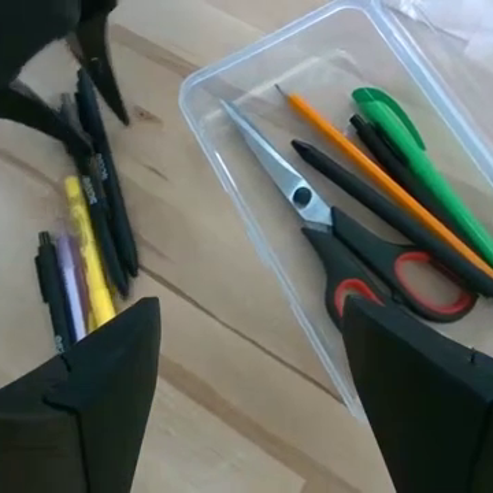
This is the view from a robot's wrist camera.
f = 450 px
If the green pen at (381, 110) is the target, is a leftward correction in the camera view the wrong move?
yes
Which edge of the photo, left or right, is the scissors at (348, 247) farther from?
left
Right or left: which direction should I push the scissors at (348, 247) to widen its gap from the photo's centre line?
right
